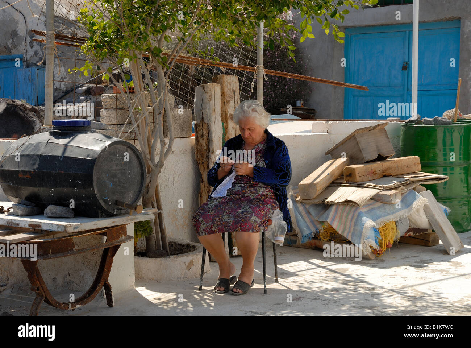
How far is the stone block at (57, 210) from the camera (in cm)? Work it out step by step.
Edges: (44, 211), (74, 211)
True size ~ 17.4 cm
Size in pixels = 74 - 44 = 30 px
Focal length ~ 500 px
Depth = focal length * true size / size in pixels = 500 * 17.4 / 30 = 290.0 cm
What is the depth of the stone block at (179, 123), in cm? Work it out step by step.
Edges: (177, 108), (177, 137)
True size ~ 27.5 cm
Size in pixels = 137 - 108 = 29 px
Depth = focal length * true size / size in pixels = 500 * 27.5 / 29 = 474.1 cm
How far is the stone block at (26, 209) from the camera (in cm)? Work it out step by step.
Edges: (12, 208), (40, 213)
True size ~ 17.1 cm
Size in pixels = sqrt((40 - 12)**2 + (213 - 208)**2) = 28 px
Depth = focal length * true size / size in pixels = 500 * 17.1 / 28 = 305.4 cm
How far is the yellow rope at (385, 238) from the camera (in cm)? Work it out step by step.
Edges: (387, 222), (381, 254)
True size ~ 31.1 cm
Size in pixels = sqrt((387 - 381)**2 + (254 - 222)**2) = 33 px
Depth = focal length * true size / size in pixels = 500 * 31.1 / 33 = 471.2 cm
